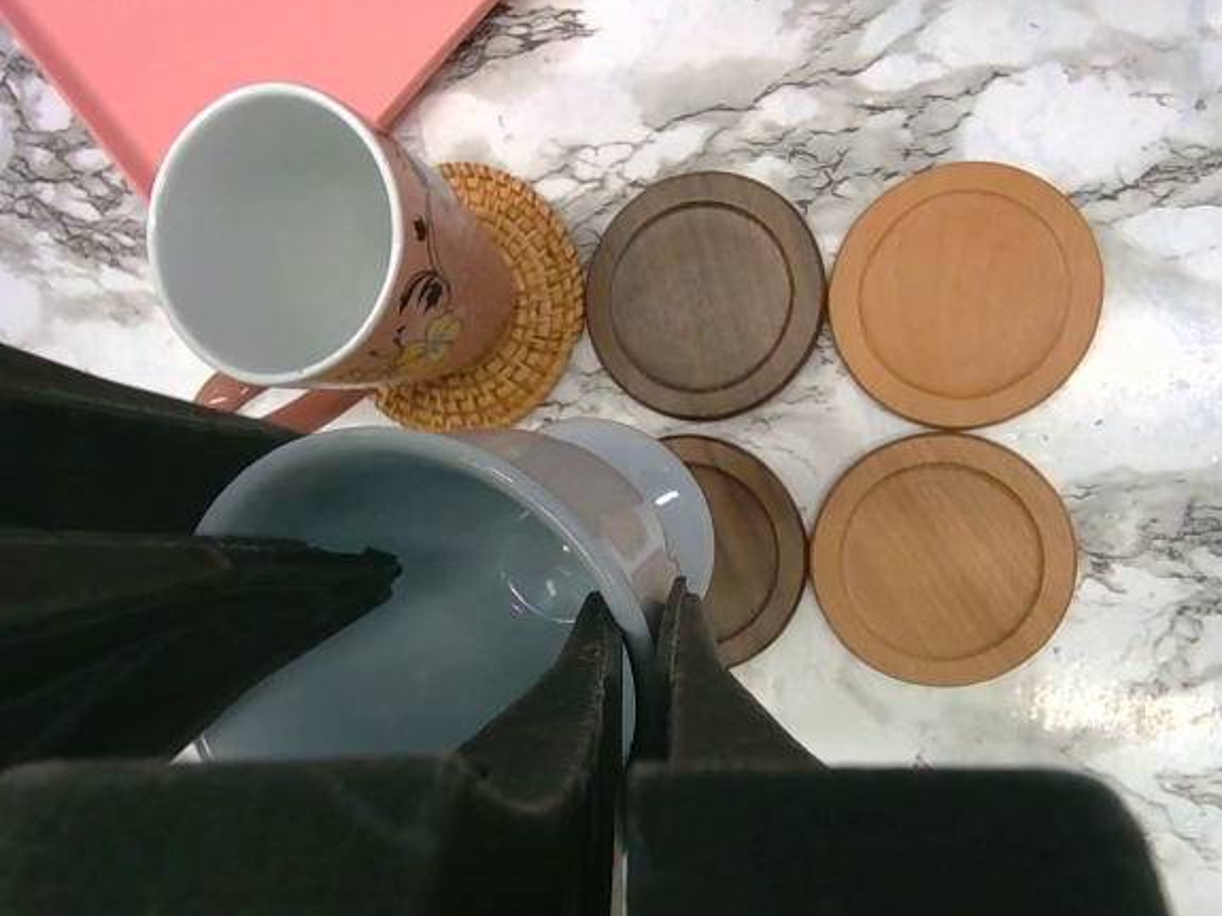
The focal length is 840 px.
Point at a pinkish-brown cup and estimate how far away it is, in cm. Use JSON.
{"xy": [319, 258], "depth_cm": 28.8}
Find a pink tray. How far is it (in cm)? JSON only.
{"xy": [139, 60], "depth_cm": 35.8}
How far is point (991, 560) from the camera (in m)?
0.288
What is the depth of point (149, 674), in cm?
12.1
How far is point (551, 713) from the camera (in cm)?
9.2
